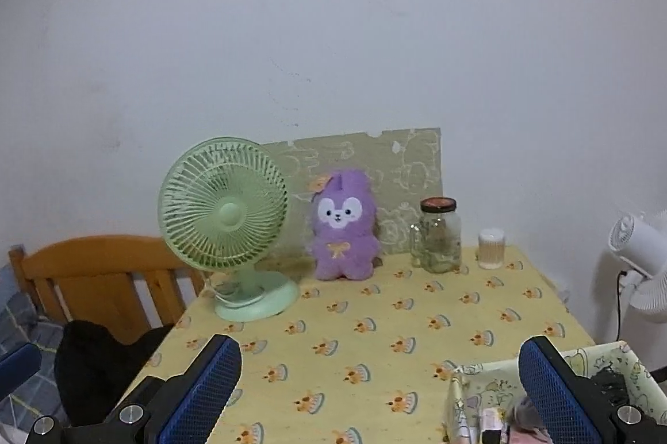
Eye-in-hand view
Q1. Suppose a robot drags the green desk fan a little to the left. Relative to the image, is that away from the centre or toward the centre?
A1. away from the centre

Q2. Viewed from the camera, which direction does the green desk fan move if it trades places with the purple plush: left or right?
A2. right

